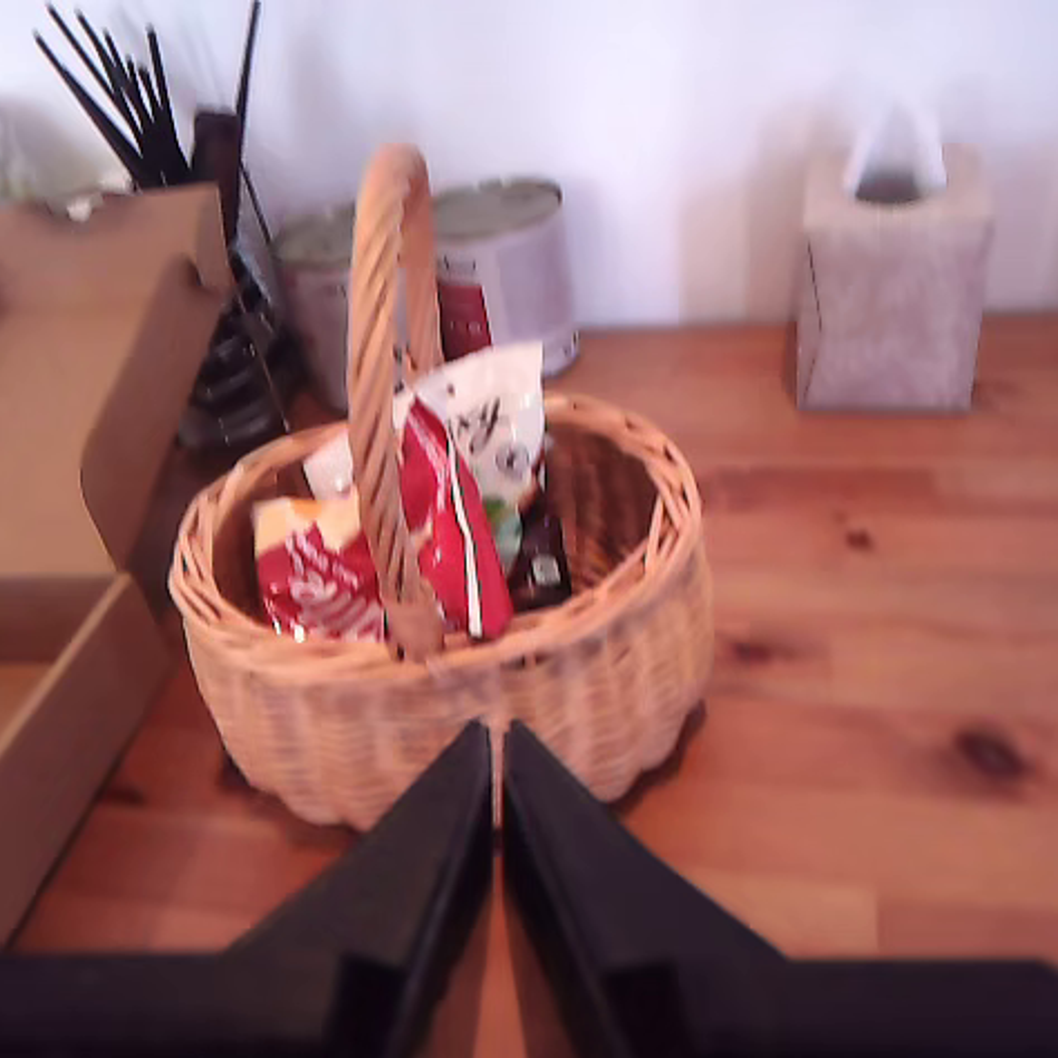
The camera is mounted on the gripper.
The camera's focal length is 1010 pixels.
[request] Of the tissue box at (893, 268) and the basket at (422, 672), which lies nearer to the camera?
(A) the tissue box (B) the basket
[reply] B
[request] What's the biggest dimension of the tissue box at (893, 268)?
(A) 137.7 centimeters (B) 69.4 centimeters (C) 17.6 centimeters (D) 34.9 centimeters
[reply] C
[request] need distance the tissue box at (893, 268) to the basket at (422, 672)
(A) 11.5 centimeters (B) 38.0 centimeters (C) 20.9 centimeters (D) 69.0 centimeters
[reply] B
